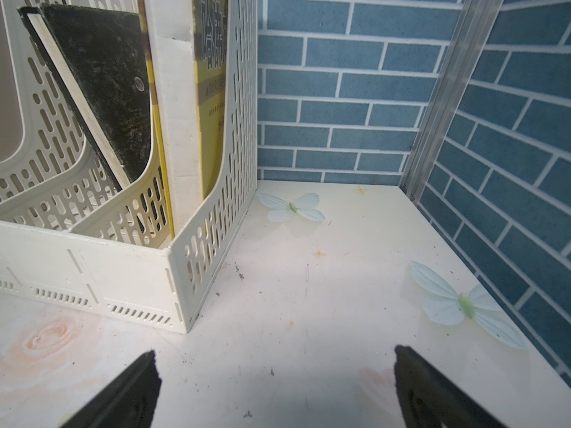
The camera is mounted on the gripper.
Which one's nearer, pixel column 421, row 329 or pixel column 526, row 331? pixel column 421, row 329
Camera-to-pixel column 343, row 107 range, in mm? 442 mm
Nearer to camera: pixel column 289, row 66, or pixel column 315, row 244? pixel column 315, row 244
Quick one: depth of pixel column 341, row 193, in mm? 447 mm
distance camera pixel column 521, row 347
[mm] 238 mm
